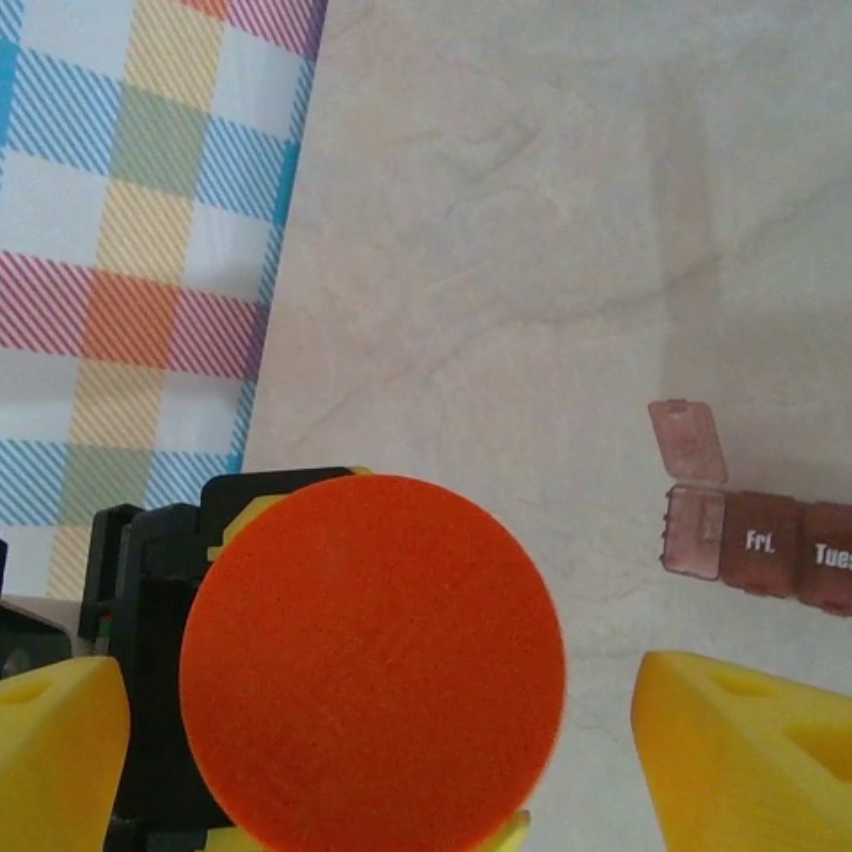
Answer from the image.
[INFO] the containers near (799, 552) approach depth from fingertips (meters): 0.15
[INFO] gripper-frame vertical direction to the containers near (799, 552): down
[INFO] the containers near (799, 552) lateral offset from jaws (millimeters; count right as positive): 162
